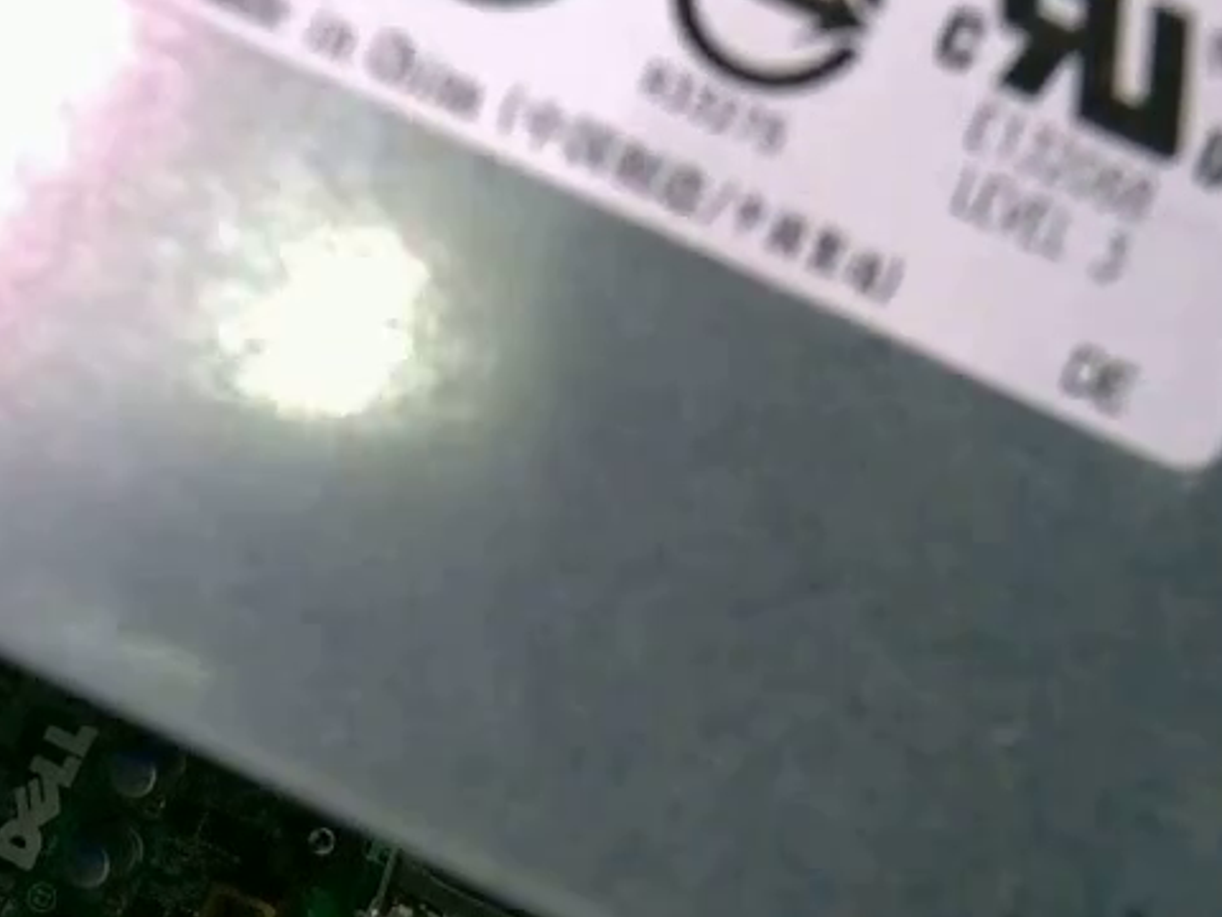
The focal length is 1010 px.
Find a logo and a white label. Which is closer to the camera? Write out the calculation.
Logo: pixel (16, 846), depth: about 17.0 cm
White label: pixel (1052, 159), depth: about 2.8 cm
Compare the depths: 2.8 < 17.0
Closer: white label
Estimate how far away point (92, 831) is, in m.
0.171
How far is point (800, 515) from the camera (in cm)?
2.8
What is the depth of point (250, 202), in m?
0.028
